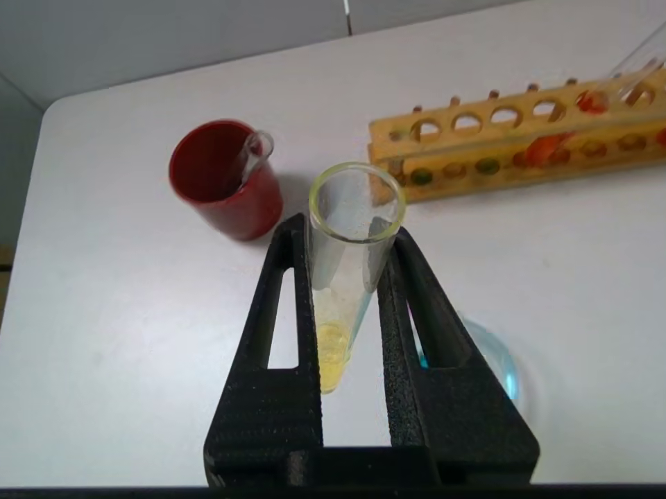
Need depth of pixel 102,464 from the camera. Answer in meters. 0.376 m.
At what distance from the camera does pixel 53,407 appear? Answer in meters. 0.401 m.
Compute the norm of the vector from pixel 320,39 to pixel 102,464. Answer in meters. 0.485 m.
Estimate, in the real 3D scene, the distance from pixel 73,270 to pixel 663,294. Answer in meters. 0.539 m.
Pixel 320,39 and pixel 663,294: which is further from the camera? Pixel 320,39.
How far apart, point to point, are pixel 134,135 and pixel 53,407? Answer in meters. 0.302 m.
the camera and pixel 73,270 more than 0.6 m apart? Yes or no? No.
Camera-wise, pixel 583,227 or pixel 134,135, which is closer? Pixel 583,227.
